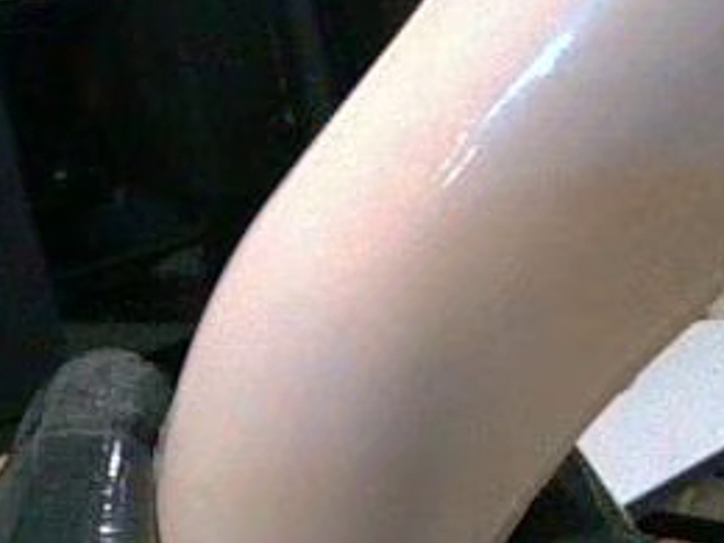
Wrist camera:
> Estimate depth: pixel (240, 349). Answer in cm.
6.6
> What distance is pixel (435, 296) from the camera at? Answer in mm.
62
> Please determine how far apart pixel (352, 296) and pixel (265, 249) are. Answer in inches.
0.3
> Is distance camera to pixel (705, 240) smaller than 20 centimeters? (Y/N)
Y
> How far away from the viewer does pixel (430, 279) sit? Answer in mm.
62
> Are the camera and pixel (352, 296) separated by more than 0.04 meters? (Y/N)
Y
